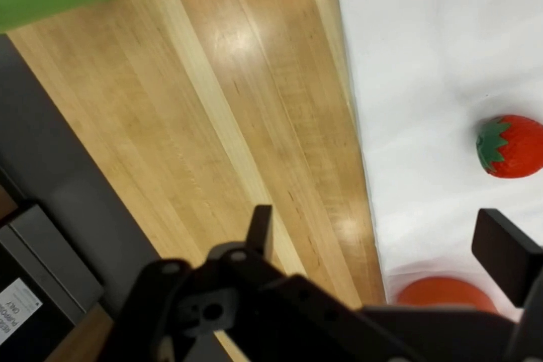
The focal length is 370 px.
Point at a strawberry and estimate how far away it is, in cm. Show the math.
Pixel: (518, 147)
Endpoints: (508, 114), (523, 176)
Size in the image = √((523 − 508)² + (176 − 114)²) = 64 px
Physical size ≈ 4.4 cm
Depth = focal length × physical size / size in the image = 370 × 4.4 / 64 = 25.4 cm
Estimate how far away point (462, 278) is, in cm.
36.6
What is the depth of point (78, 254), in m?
2.359
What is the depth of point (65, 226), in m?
2.226
